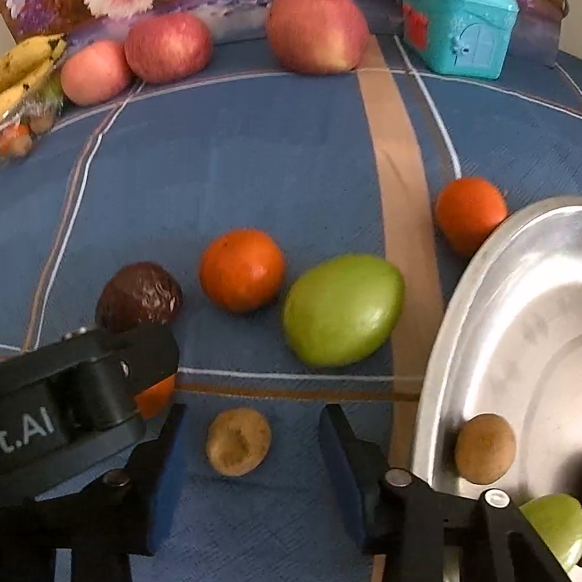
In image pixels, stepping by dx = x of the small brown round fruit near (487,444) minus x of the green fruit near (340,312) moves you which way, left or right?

right

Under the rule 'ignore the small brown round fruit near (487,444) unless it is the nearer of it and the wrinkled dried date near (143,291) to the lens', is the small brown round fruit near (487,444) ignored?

no

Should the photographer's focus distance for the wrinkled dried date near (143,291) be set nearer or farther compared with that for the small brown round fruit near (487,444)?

farther

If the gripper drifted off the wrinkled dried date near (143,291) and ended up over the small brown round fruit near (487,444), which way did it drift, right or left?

right

